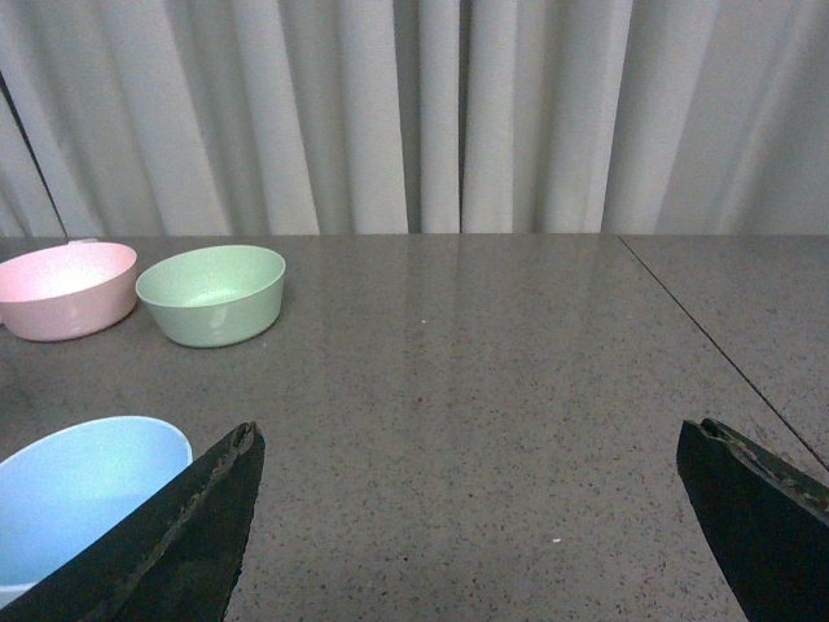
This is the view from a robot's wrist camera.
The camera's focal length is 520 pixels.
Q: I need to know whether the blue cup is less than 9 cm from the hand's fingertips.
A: no
